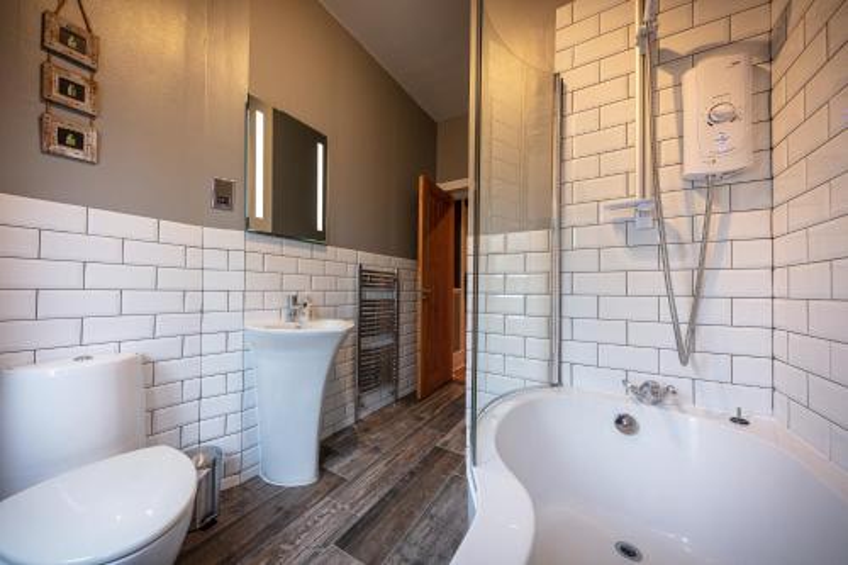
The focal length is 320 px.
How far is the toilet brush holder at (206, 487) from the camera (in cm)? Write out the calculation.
Opposite edges: (204, 444), (208, 526)
Real span ≈ 32.1 cm
Apparent span = √((208 - 204)² + (526 - 444)²) = 82 px
Distance = focal length · real span / apparent span = 320 · 32.1 / 82 = 125.3 cm
